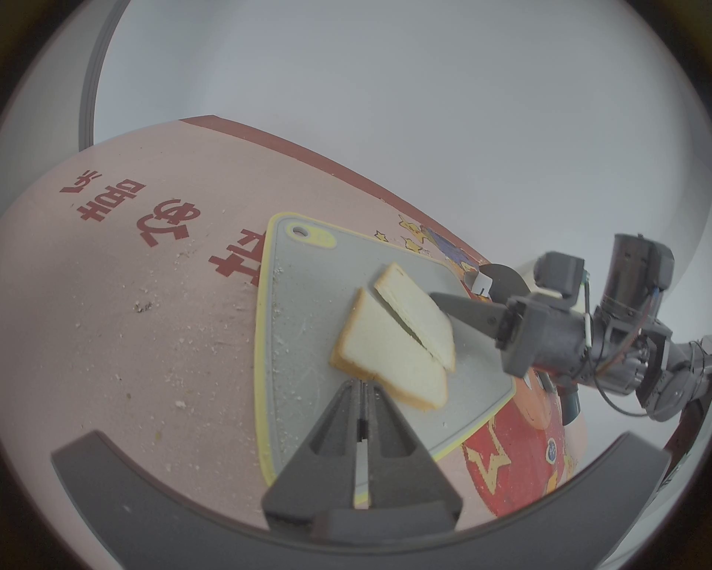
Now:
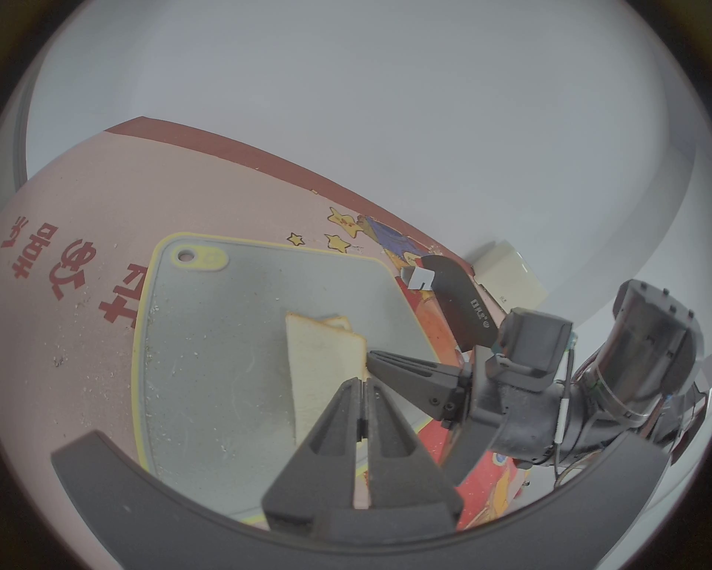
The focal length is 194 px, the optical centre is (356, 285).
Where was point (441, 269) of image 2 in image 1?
[497, 276]
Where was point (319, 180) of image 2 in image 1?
[383, 191]
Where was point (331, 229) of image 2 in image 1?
[404, 233]
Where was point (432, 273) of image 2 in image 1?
[490, 280]
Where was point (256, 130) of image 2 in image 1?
[326, 141]
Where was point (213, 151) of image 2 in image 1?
[292, 154]
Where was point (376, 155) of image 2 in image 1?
[434, 172]
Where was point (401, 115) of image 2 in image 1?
[457, 137]
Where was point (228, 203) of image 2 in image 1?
[321, 199]
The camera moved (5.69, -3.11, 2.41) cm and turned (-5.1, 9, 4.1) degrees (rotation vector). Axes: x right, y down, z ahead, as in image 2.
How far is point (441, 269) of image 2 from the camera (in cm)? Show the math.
Same point in image 1: (497, 276)
Lens distortion: too large to triangulate
Depth by eye ≈ 28.4 cm
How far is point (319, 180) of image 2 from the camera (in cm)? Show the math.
Same point in image 1: (383, 191)
Lens distortion: too large to triangulate
Depth by eye ≈ 35.7 cm
